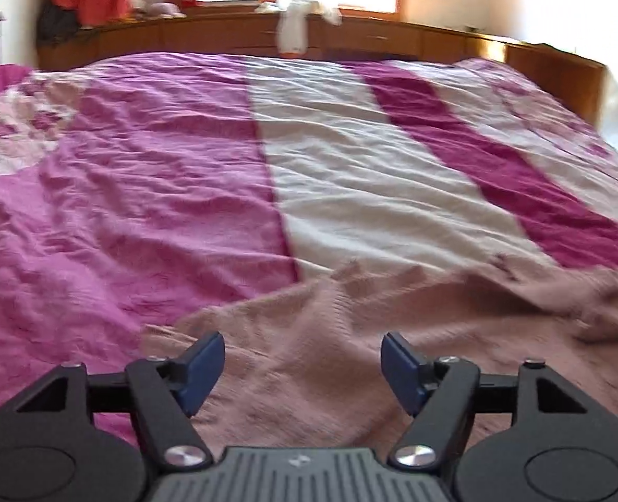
**Question:** What depth would a depth sensor at the camera report for the low wooden cabinet near (354,37)? No need to be exact. Write numbers in words. It may not be in the frame, in which case answer NOT_FOUND.
**Answer:** one hundred ninety-eight centimetres

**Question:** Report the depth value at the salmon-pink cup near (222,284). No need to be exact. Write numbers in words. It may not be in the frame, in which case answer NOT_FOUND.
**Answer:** NOT_FOUND

